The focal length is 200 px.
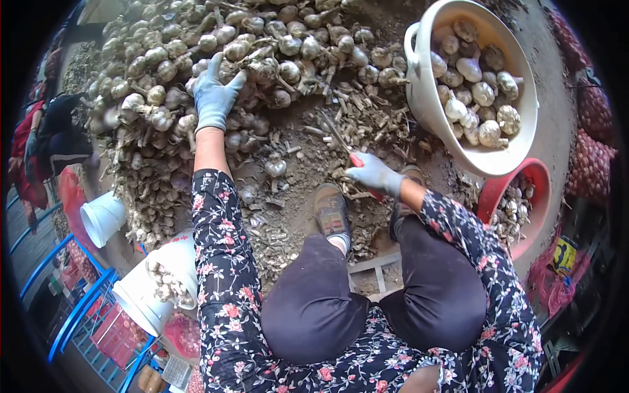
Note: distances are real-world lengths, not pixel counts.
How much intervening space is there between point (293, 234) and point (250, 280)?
38.8cm

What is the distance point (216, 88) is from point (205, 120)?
0.059 meters

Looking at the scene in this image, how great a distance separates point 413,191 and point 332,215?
264mm

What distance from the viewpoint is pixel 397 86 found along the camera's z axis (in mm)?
411

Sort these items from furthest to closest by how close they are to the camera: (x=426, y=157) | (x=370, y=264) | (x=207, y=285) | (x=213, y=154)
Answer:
1. (x=370, y=264)
2. (x=426, y=157)
3. (x=213, y=154)
4. (x=207, y=285)

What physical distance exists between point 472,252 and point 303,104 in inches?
19.19

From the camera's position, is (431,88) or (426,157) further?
(426,157)

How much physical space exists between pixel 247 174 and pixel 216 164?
289 millimetres

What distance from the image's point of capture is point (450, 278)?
196mm

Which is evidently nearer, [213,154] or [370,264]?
[213,154]

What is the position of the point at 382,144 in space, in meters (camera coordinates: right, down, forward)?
(0.178, -0.156, 0.495)

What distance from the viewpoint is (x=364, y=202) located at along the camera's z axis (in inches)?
22.48

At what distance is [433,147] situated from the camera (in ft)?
1.564

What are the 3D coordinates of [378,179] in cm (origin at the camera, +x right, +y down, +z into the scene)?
(12.0, -4.5, 36.6)

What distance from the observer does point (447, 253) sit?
250 mm

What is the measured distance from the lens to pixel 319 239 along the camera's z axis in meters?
0.418

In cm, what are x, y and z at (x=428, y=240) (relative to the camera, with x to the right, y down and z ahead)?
(19.4, 6.4, 30.2)

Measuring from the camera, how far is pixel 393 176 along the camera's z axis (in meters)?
0.353

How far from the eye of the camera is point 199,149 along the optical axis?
0.282 meters

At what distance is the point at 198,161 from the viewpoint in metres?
0.283

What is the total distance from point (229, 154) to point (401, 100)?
1.545 ft

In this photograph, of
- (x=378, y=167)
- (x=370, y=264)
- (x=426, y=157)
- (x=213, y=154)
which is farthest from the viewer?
(x=370, y=264)

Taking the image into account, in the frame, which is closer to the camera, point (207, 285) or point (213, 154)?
point (207, 285)
